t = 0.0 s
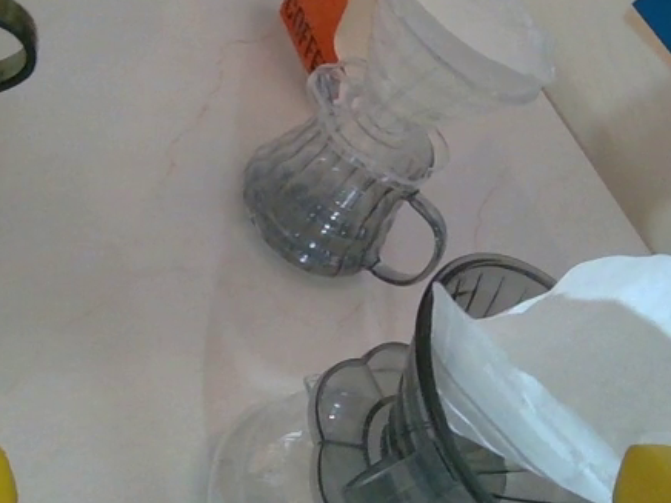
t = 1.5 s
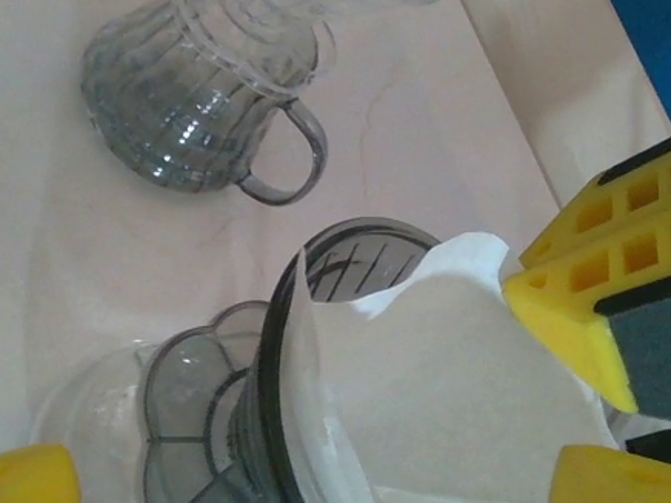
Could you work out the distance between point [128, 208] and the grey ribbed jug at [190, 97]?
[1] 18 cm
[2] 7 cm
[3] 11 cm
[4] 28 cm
2
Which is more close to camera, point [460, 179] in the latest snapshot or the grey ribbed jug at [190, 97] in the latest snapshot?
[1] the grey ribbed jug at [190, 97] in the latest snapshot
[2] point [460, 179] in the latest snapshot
1
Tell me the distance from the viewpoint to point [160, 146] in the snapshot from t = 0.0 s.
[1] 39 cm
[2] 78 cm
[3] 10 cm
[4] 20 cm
1
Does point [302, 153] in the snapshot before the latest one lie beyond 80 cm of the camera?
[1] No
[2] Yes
1
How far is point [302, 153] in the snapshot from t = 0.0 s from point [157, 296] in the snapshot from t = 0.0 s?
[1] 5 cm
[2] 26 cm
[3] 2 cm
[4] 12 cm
4
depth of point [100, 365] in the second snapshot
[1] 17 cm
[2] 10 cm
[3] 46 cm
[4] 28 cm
4
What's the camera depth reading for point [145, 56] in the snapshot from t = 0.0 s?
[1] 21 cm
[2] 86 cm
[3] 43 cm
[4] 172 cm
3
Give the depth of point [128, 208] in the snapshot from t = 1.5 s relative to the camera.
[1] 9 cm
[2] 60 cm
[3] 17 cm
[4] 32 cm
4
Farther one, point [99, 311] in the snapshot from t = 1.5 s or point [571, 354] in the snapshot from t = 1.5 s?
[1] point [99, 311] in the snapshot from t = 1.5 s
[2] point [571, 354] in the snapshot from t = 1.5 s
1
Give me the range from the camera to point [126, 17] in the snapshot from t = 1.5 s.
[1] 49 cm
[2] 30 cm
2
